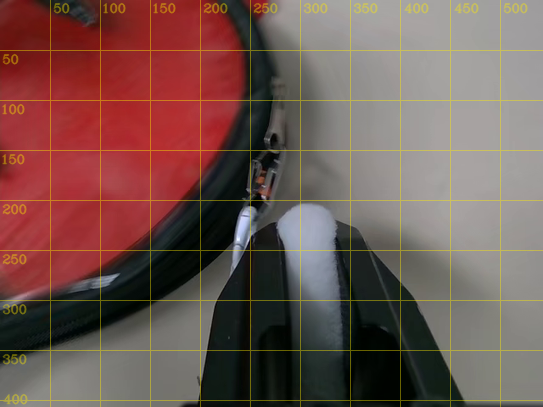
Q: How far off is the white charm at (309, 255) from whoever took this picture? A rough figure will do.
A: Maybe 7 centimeters.
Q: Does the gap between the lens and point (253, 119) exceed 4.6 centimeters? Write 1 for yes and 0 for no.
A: 1
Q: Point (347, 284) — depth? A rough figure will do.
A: 7 centimeters or so.
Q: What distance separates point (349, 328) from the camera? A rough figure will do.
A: Maybe 6 centimeters.
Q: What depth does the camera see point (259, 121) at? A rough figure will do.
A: Point (259, 121) sits about 11 centimeters away.
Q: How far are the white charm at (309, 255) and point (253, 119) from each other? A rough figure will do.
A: About 5 centimeters, straight-line.
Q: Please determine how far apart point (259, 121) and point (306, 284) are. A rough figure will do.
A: They're about 6 centimeters apart.
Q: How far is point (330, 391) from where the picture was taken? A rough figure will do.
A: Roughly 6 centimeters.
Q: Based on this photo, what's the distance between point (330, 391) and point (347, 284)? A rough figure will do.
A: Close to 2 centimeters.
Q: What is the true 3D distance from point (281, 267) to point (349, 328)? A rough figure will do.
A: Roughly 2 centimeters.
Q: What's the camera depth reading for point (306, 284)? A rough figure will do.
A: Somewhere near 7 centimeters.
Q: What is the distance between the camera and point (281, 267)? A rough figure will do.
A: Its depth is about 7 centimeters.
